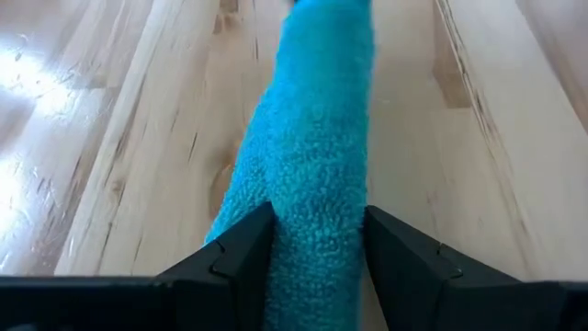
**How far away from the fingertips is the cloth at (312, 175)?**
Close to 1.9 centimeters.

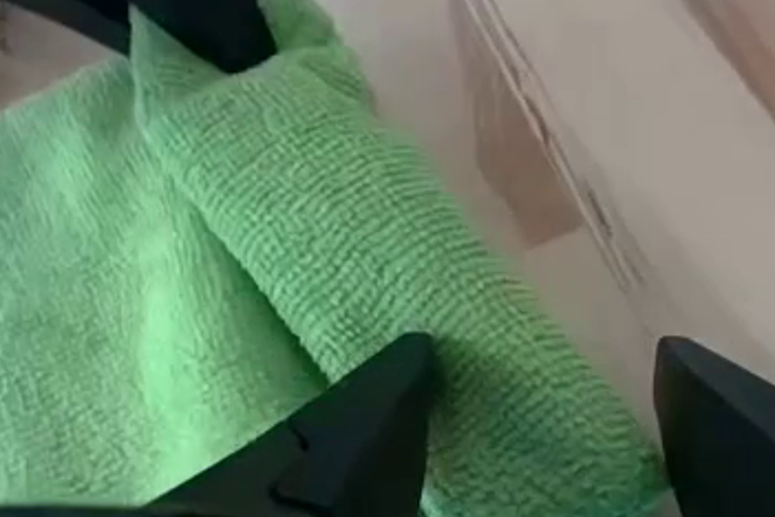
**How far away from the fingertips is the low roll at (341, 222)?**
Close to 4.3 centimeters.

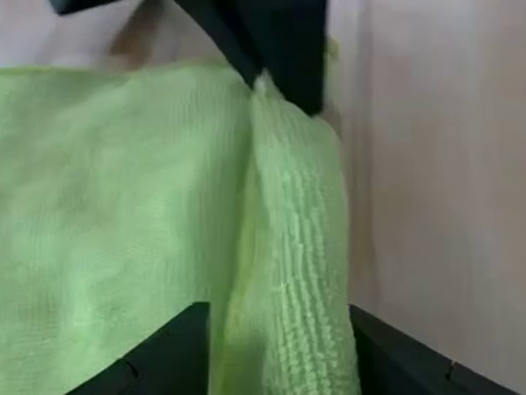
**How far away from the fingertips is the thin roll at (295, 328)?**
Close to 1.2 centimeters.

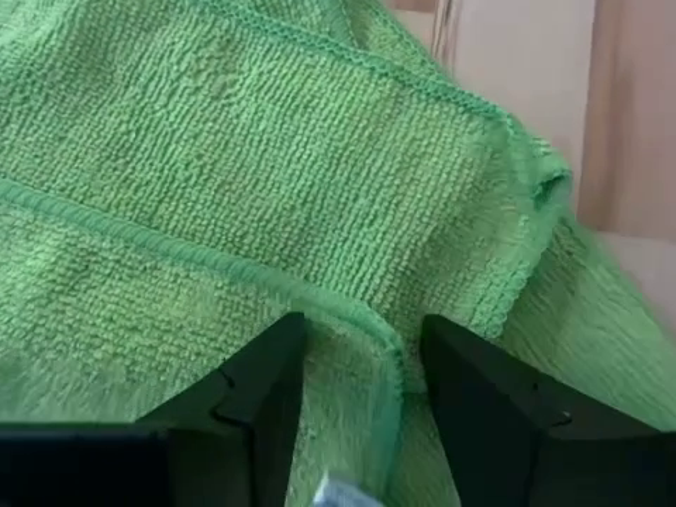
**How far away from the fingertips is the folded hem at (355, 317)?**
Close to 0.8 centimeters.

